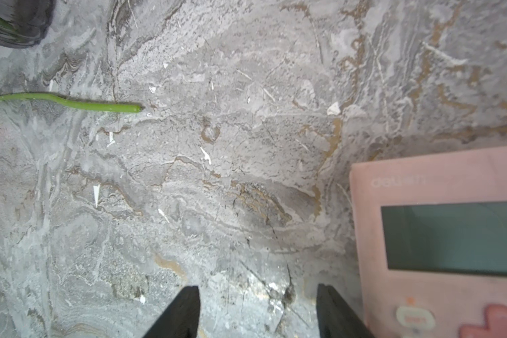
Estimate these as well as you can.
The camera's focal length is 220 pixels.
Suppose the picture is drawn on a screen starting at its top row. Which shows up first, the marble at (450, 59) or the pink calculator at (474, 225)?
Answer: The marble.
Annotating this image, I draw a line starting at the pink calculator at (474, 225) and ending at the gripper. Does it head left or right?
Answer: Left.
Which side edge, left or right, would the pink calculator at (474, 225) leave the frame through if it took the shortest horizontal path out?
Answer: Right.
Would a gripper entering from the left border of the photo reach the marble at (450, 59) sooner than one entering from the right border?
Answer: No.
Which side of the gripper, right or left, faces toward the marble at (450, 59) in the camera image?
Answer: Right.
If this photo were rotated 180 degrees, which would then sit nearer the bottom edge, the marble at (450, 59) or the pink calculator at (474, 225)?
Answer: The marble.
